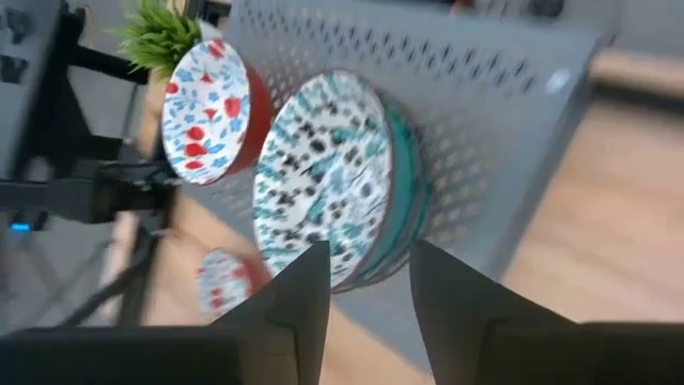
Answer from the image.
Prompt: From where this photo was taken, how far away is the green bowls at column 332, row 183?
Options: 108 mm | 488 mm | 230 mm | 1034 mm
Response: 230 mm

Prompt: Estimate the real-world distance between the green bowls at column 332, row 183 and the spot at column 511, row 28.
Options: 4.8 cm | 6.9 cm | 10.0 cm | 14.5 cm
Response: 14.5 cm

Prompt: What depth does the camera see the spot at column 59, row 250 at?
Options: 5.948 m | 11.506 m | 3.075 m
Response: 3.075 m

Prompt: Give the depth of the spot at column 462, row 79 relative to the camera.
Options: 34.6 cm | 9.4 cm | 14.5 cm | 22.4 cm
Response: 22.4 cm

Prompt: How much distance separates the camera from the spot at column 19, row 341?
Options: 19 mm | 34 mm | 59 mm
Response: 34 mm

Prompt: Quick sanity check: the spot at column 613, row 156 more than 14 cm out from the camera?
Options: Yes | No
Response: Yes

